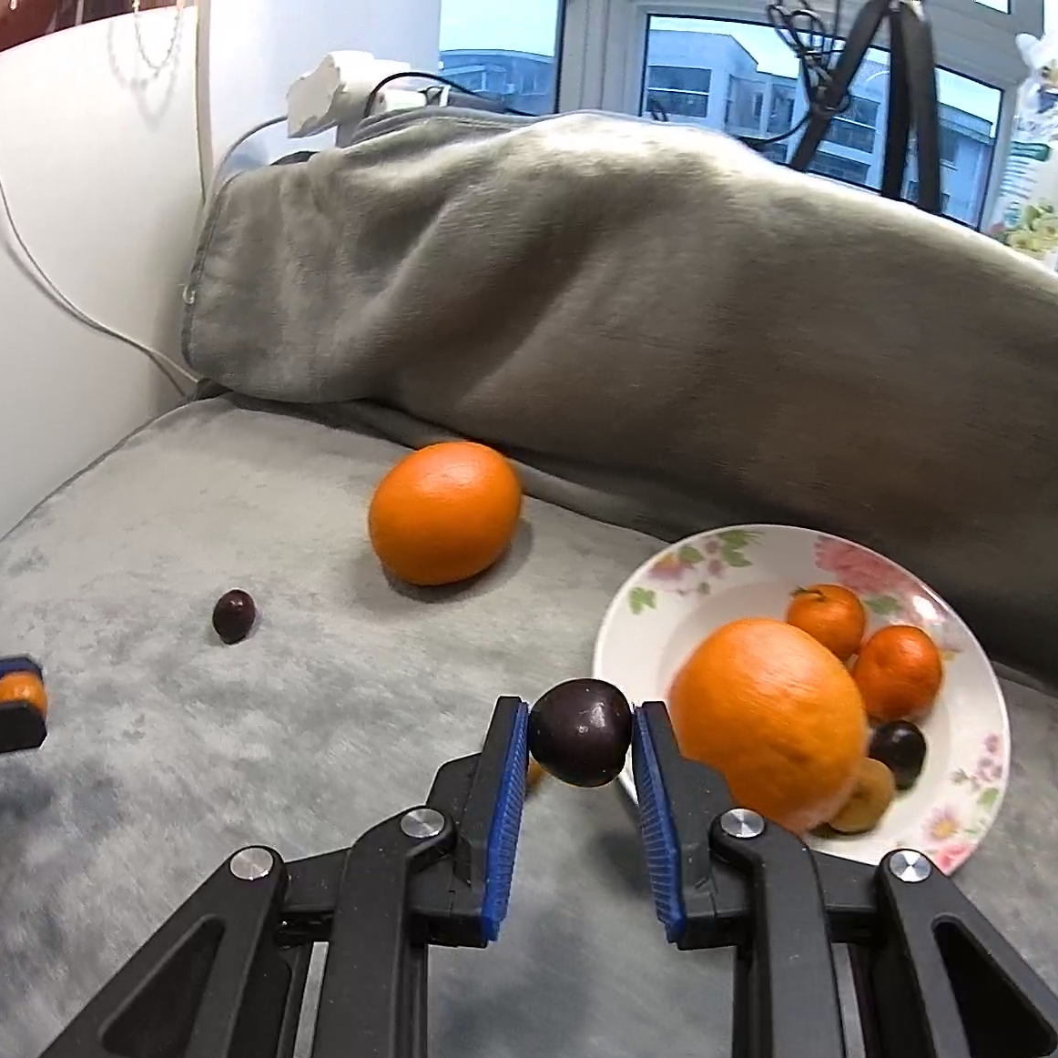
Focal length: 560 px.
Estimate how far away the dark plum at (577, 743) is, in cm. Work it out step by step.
Physical span ≈ 2.4 cm
Edges: (574, 784), (584, 679)
Span in pixels = √((584 − 574)² + (784 − 679)²) = 105 px
Distance = focal length × physical span ÷ span in pixels = 560 × 2.4 ÷ 105 = 12.8 cm
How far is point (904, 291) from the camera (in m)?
0.17
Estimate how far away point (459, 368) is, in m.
0.30
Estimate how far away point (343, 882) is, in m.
0.06
